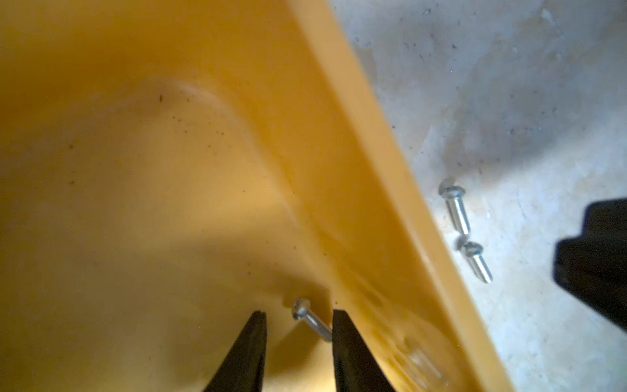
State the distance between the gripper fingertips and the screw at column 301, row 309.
approx. 0.7 cm
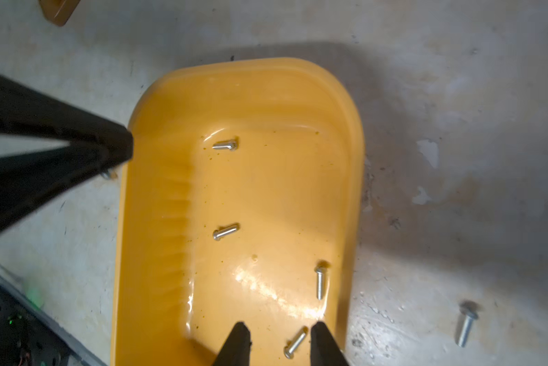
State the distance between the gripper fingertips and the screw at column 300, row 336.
approx. 10.4 cm
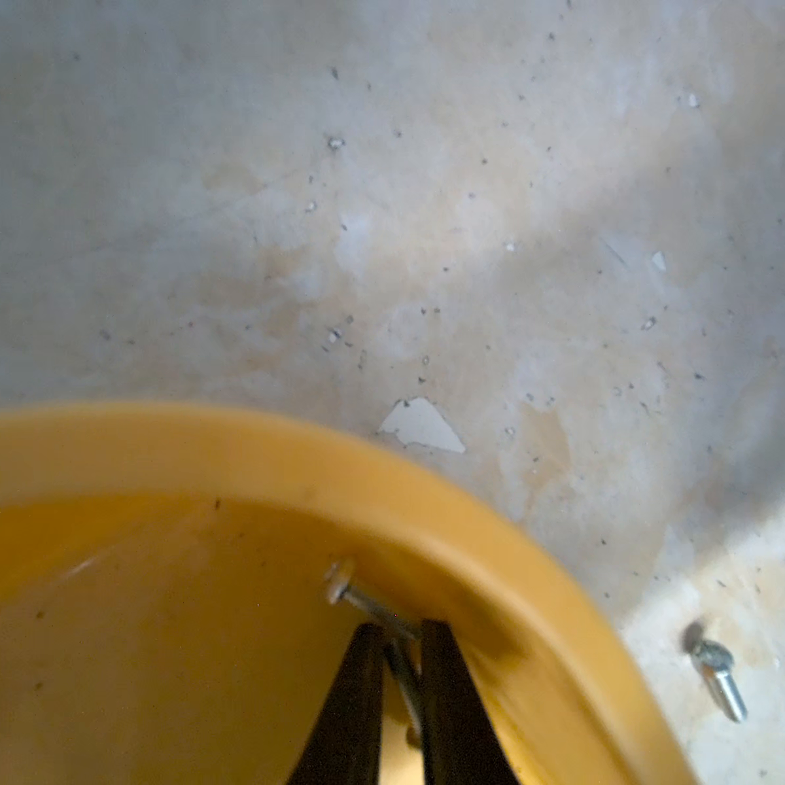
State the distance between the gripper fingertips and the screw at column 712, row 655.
approx. 7.8 cm
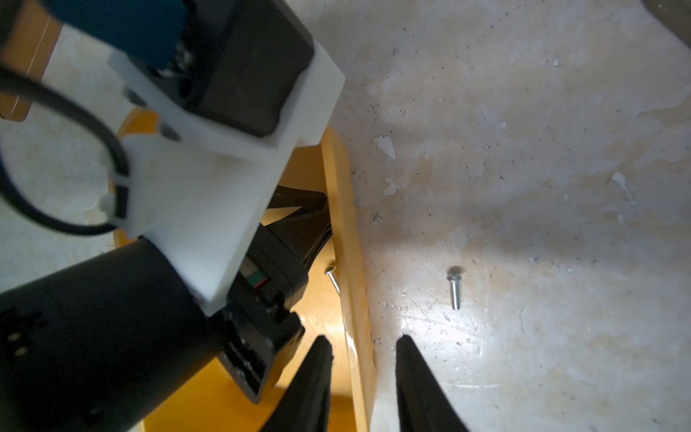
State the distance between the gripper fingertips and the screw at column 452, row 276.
approx. 9.6 cm
